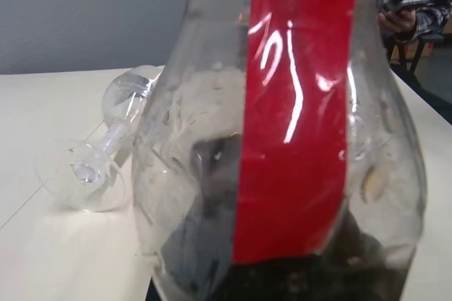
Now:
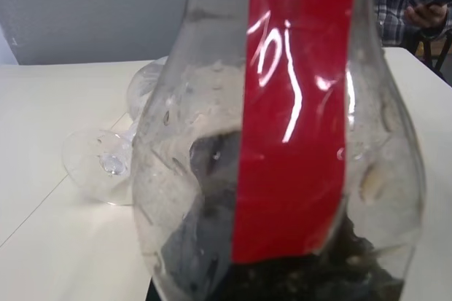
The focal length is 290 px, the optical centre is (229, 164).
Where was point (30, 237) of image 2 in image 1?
[3, 247]
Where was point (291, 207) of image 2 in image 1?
on the gripper
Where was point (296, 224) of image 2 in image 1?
on the gripper
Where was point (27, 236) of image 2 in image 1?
[0, 245]
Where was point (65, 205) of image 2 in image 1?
[40, 214]
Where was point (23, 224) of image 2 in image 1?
out of view
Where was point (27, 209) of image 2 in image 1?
[1, 218]
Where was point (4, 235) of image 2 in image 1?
out of view
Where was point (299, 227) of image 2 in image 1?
on the gripper
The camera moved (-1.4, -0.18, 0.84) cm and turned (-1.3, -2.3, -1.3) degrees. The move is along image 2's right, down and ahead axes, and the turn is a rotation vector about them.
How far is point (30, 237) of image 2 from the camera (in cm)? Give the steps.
In image 1: (3, 247)
Lens distortion: too large to triangulate
Depth by eye ≈ 22.9 cm
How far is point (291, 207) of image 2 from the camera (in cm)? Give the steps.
In image 1: it moves with the camera, so can't triangulate
Depth by eye ≈ 10.6 cm
